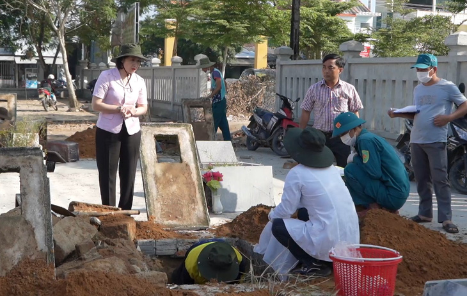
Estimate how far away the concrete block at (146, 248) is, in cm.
625.0
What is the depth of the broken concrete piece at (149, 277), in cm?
463.7
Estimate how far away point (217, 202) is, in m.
7.875
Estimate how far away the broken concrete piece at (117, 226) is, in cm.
603.5
